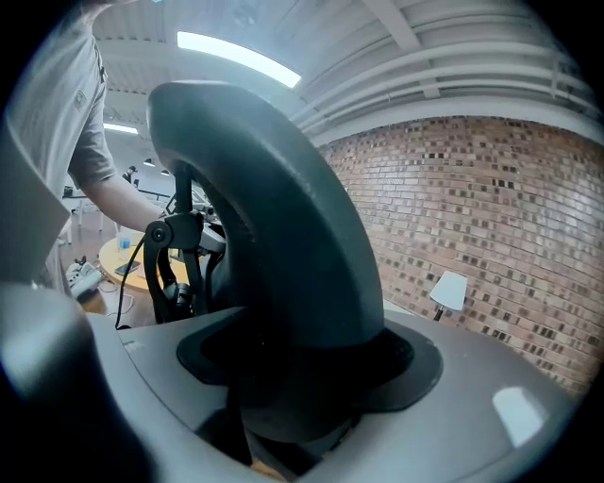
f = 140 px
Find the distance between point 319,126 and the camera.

178.8 cm

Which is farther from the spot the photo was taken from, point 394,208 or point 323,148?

point 323,148

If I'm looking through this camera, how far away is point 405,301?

85.8 cm

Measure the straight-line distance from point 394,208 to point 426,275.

56.5 cm

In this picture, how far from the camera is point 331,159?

168.6 cm

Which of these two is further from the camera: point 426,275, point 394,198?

point 394,198

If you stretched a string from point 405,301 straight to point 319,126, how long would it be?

237.6 cm

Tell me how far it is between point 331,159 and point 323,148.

35.3 cm

